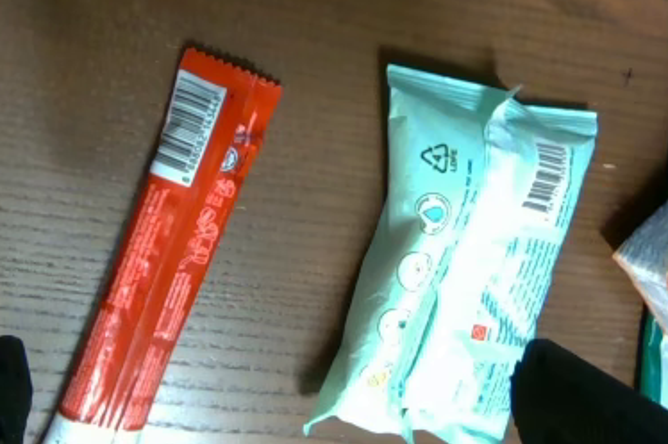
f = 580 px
To shift the view from the red stick pack @ (224, 100) toward the pale green pack @ (490, 156), should the camera pan right or left?
Right.
If the pale green pack @ (490, 156) slides left in the image, does the sideways gap between it and the red stick pack @ (224, 100) get smaller?
Yes.
